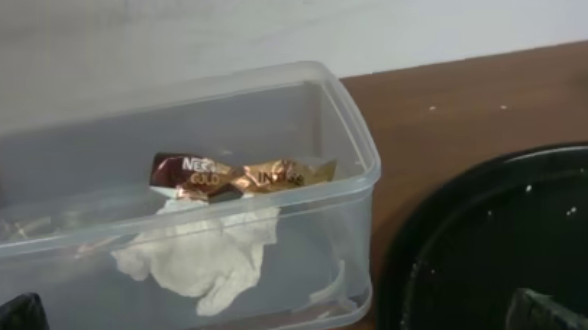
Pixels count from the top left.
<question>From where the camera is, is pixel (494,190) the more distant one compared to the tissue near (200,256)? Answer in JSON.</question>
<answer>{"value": true}</answer>
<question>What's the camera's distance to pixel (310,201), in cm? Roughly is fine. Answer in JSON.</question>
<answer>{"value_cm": 24}</answer>
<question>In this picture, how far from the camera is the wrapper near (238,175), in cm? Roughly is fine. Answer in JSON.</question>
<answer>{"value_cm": 40}</answer>
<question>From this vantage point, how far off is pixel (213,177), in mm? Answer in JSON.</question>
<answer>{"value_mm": 399}</answer>
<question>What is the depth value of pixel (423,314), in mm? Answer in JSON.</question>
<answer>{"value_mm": 296}</answer>
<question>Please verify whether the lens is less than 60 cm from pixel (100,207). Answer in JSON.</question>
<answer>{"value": true}</answer>
